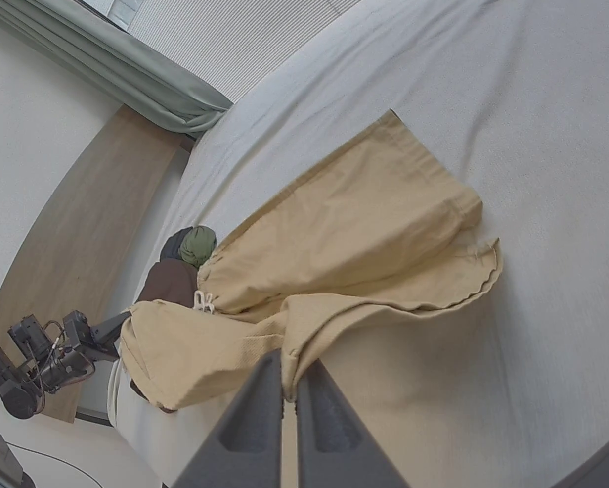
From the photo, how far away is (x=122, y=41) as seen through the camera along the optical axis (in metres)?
0.80

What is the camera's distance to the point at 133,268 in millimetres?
976

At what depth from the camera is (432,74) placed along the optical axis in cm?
33.3

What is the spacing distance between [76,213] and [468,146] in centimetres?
123.6

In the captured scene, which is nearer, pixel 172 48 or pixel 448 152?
pixel 448 152

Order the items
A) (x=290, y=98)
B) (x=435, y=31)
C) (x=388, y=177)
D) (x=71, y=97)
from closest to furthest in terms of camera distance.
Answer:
(x=388, y=177) → (x=435, y=31) → (x=290, y=98) → (x=71, y=97)

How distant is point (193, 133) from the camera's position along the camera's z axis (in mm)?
1329

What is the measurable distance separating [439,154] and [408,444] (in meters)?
0.30

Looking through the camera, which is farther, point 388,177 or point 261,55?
point 261,55

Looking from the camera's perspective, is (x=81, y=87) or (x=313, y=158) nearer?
(x=313, y=158)

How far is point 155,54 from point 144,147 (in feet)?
1.57

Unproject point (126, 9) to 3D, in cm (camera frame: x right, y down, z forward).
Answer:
(-85.5, -111.9, 76.1)

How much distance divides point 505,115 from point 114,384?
1158mm

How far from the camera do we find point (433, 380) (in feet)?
0.65

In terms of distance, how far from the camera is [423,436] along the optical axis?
181 mm

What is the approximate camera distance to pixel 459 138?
266 millimetres

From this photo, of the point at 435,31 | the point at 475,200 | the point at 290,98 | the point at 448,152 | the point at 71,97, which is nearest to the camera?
the point at 475,200

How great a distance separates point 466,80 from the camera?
0.28 meters

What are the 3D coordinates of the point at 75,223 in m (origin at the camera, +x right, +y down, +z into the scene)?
(-0.904, -0.059, 0.792)

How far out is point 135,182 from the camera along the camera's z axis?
1.04 meters

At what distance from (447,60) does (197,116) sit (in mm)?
1265

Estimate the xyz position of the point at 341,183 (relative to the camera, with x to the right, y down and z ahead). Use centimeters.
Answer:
(5.3, -8.5, 36.1)

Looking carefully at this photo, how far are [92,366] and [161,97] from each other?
1.23m
